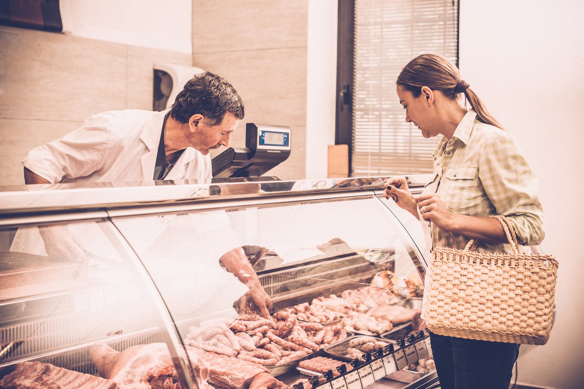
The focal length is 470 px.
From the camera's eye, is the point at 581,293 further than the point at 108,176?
Yes

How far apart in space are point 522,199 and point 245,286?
95cm

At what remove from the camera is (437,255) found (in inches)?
52.3

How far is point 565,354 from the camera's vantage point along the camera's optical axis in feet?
10.4

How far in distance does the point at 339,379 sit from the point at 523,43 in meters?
2.69

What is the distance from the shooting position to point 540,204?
1355 millimetres

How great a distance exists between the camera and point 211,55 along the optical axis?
4.03 m

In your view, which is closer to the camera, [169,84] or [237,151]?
[237,151]

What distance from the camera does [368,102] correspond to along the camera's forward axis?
3912mm

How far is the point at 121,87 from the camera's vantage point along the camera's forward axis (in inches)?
143

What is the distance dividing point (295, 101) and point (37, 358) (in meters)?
2.83

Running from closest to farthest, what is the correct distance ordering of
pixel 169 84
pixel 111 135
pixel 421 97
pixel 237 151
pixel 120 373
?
pixel 120 373 < pixel 421 97 < pixel 111 135 < pixel 237 151 < pixel 169 84

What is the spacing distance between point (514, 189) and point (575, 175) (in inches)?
86.1

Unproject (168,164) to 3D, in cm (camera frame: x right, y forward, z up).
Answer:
(-56, 213, 14)

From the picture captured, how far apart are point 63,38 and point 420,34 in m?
2.66

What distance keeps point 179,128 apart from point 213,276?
741 millimetres

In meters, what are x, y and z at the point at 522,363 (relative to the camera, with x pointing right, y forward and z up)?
(1.60, 3.26, -1.17)

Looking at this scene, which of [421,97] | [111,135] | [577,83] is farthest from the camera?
[577,83]

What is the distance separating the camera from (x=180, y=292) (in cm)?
151

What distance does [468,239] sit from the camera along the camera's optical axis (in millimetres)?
1435

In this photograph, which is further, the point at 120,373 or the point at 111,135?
the point at 111,135

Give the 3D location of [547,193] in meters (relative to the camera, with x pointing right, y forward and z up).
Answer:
(1.72, 3.18, 0.00)

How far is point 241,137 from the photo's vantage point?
3.91 metres
